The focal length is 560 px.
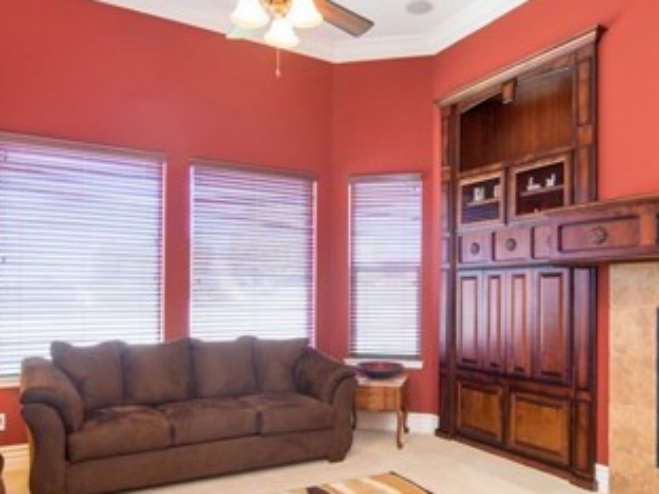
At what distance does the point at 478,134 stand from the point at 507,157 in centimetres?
45

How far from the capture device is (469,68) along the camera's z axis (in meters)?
5.01

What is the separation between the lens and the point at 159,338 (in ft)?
15.8

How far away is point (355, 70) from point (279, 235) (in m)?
1.81

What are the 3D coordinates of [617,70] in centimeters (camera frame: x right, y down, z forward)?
(194, -117, 371)

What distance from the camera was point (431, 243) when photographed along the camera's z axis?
526cm

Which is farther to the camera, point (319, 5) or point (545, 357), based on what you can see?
point (545, 357)

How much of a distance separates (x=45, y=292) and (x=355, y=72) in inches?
136

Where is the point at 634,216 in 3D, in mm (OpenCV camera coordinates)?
(1717, -163, 3033)

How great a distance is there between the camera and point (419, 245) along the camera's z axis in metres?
5.32

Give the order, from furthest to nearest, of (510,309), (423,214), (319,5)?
(423,214), (510,309), (319,5)

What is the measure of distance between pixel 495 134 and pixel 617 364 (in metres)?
2.33

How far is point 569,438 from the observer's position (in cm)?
374

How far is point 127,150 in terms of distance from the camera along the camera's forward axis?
4.78 m

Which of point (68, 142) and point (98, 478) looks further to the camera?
point (68, 142)

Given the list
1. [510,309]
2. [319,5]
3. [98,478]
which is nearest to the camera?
[319,5]

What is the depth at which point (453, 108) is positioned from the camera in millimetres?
5111

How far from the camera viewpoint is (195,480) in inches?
152

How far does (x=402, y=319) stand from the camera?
17.5 feet

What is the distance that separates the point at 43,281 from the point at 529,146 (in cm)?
401

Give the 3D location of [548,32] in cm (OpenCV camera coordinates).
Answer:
(167, -161, 426)

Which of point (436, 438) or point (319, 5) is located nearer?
point (319, 5)

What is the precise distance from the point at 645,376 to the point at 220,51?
4.35 metres
